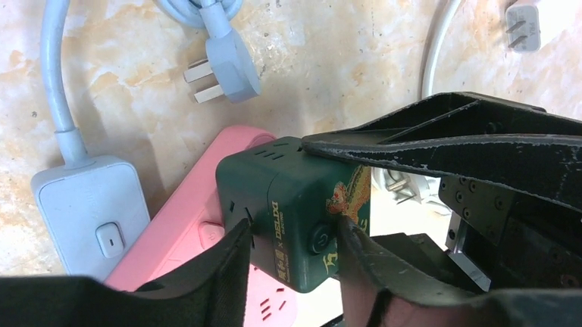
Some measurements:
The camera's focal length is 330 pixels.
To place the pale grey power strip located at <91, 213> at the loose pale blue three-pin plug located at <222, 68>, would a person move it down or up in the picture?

Up.

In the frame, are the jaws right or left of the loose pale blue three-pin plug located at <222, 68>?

Right.

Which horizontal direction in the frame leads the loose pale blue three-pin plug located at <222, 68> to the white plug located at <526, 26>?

Right.

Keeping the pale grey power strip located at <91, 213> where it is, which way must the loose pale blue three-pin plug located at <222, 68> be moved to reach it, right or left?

Left.

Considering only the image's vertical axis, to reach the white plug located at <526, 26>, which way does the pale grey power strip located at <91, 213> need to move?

Up.

